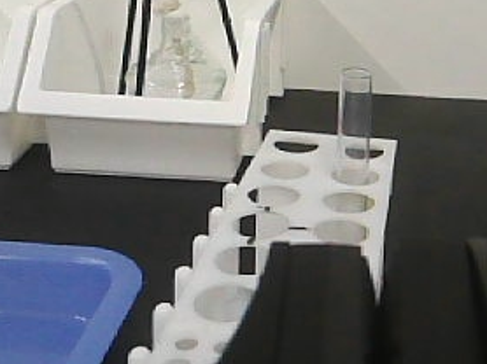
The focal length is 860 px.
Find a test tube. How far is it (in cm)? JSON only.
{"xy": [352, 111], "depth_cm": 39.6}
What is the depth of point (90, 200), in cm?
58.1
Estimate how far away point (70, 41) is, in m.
0.643
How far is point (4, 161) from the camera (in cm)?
61.6
